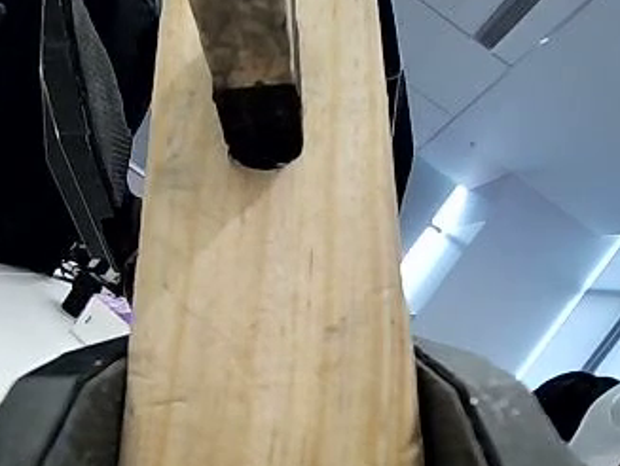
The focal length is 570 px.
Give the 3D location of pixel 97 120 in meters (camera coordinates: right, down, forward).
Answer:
(-0.045, -0.023, 0.125)

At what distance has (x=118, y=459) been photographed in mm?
71

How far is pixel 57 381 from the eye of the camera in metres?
0.07

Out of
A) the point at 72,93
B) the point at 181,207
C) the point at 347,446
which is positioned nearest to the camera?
the point at 347,446

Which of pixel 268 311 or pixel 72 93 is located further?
pixel 72 93

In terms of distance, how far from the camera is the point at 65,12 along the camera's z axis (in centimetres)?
11.8

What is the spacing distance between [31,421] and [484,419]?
5.1cm

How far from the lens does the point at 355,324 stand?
80 millimetres

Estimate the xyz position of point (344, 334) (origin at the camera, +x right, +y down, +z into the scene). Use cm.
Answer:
(0.5, 1.4, 7.9)

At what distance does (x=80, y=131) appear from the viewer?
0.399ft

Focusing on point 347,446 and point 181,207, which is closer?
point 347,446

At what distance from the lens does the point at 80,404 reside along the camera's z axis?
0.07 meters

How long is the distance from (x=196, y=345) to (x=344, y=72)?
55 mm

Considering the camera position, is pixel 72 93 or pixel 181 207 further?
pixel 72 93

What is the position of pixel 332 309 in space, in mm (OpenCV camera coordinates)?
(3, 11, 81)

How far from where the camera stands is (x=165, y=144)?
98mm

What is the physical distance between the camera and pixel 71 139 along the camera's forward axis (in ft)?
0.40

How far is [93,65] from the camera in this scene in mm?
127

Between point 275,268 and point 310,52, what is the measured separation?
0.04m

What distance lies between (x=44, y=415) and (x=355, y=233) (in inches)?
1.96

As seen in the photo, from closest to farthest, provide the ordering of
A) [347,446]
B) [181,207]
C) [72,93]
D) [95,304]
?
[347,446]
[181,207]
[72,93]
[95,304]
